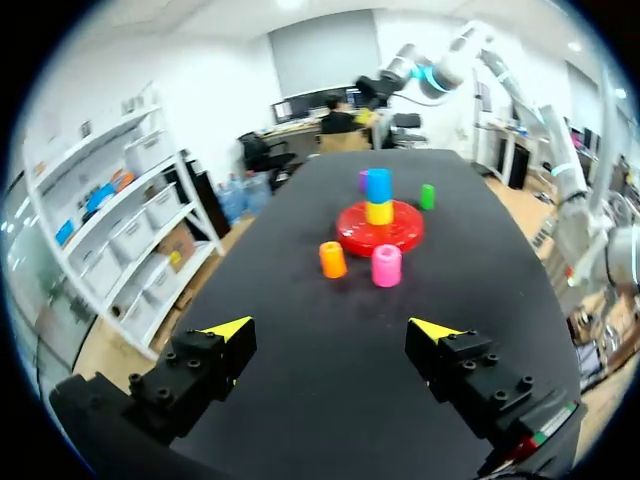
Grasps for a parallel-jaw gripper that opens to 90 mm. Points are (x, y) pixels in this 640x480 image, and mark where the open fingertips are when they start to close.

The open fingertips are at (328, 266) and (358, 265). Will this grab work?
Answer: No

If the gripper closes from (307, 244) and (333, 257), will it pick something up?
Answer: No

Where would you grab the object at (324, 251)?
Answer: [[318, 265], [347, 259]]

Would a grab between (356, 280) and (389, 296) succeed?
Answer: No

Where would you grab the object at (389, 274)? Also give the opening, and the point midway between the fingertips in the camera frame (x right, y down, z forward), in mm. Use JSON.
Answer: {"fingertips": [[366, 268], [406, 268]], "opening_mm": 60, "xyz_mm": [84, 36, 305]}

